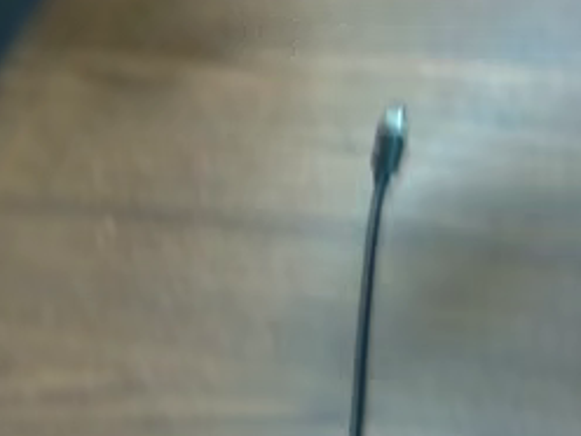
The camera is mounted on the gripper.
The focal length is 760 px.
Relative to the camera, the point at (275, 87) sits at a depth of 35.2 centimetres.
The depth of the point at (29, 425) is 40.0 centimetres.
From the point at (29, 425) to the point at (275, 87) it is 22.4 centimetres.
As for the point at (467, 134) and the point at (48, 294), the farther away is the point at (48, 294).
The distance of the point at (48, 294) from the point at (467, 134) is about 22.4 centimetres.
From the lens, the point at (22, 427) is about 40.1 centimetres away.
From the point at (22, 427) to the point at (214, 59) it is 22.4 centimetres.
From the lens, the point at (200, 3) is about 35.9 centimetres away.
